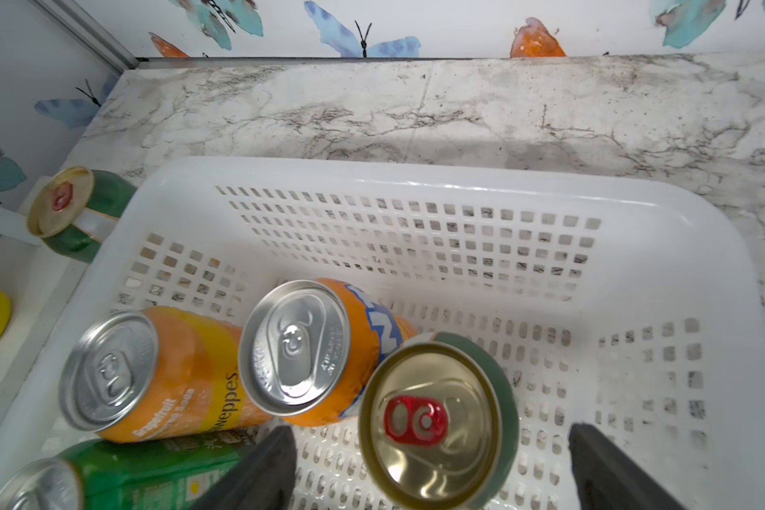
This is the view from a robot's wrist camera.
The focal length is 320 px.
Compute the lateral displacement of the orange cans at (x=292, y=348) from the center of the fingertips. Left by 5.7 cm
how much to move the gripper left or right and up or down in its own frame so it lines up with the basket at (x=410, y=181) Left by 0.9 cm, then up by 4.9 cm
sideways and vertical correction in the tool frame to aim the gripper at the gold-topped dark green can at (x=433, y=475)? Right by 0.2 cm, then down by 2.2 cm
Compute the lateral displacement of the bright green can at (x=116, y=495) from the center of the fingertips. Left by 14.0 cm
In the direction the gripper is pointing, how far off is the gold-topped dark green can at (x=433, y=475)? 0.6 cm
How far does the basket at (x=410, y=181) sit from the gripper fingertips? 12.2 cm
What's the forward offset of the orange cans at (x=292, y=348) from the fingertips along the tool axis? 4.4 cm
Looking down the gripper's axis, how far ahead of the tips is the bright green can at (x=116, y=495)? 2.1 cm
